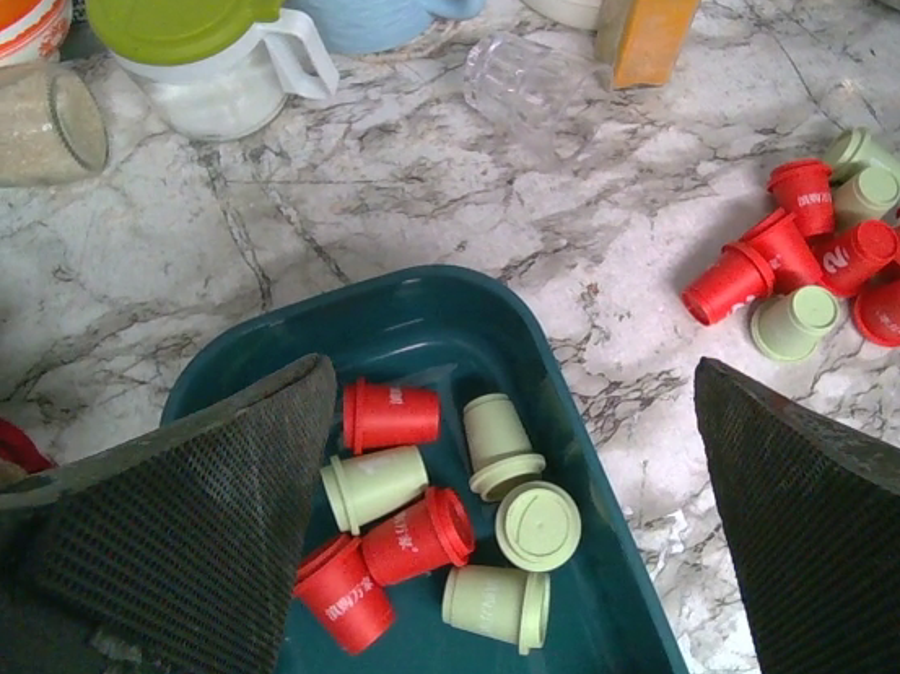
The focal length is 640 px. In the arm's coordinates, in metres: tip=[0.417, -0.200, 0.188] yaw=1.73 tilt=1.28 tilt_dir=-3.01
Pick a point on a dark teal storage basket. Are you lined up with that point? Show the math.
Dark teal storage basket: pixel (445, 331)
Going straight down, the gripper lands at: (479, 464)
Error right in the picture ≈ -0.019 m
Error up in the picture ≈ 0.070 m
Picture right, in the arm's axes = (cos(yaw), sin(yaw)) = (cos(1.73), sin(1.73)) = (-0.159, 0.987)
Picture up, in the arm's axes = (-sin(yaw), cos(yaw)) = (-0.987, -0.159)
Move = error right × picture right + error up × picture up = -0.019 × (-0.159, 0.987) + 0.070 × (-0.987, -0.159) = (-0.066, -0.030) m
Goal = tip + move = (0.417, -0.200) + (-0.066, -0.030) = (0.351, -0.230) m
Distance to move = √((-0.066)² + (-0.030)²) = 0.072 m
Lined up (within 0.02 m)? 0.072 ≥ 0.02, so no
